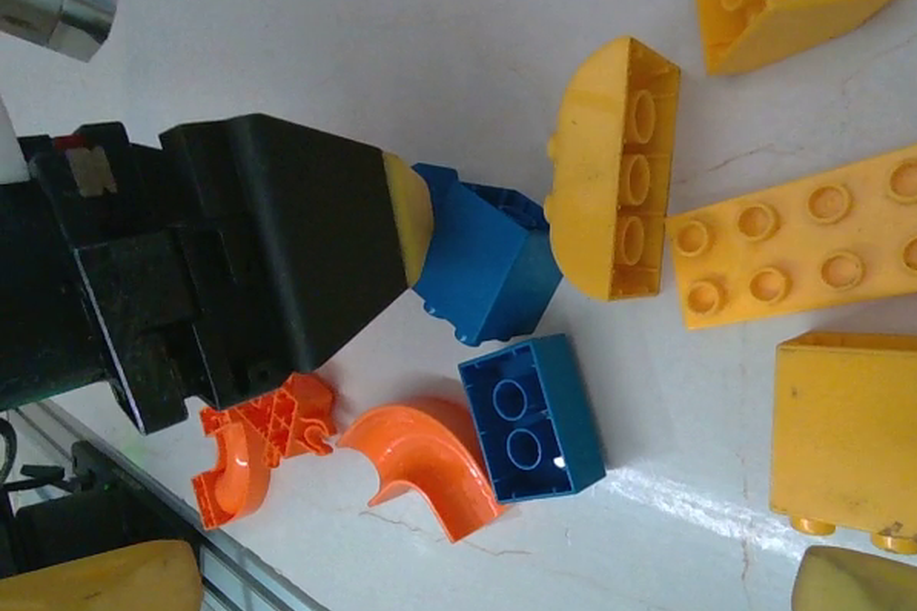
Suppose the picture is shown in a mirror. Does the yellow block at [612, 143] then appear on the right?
no
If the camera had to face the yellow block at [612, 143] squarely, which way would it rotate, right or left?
right
